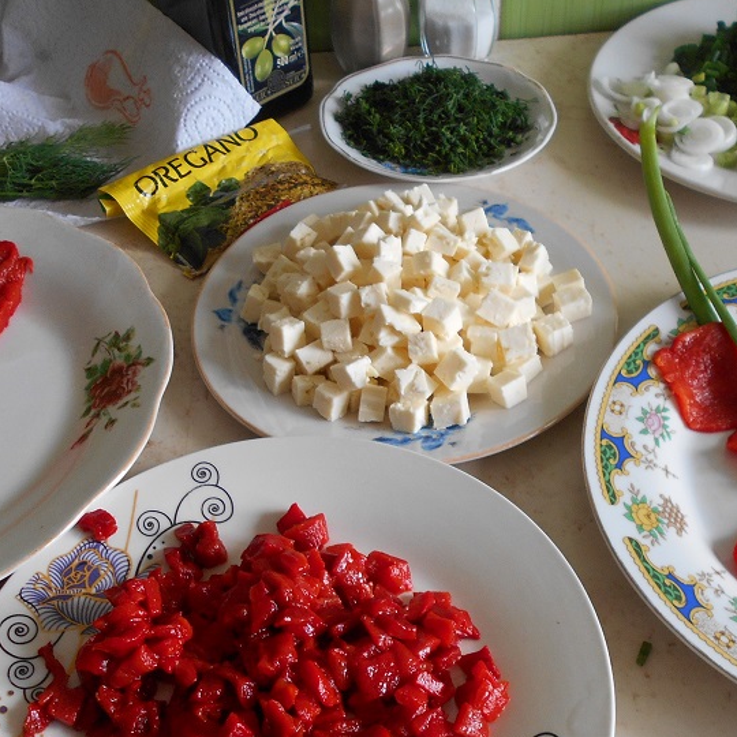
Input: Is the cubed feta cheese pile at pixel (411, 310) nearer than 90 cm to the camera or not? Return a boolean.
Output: True
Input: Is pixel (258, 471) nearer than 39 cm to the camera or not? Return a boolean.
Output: False
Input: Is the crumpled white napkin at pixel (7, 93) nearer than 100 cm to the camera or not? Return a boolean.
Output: True
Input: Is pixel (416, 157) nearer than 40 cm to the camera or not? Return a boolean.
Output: False
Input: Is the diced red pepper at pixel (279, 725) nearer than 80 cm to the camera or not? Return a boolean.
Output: True
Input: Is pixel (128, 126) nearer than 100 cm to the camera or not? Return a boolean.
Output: True
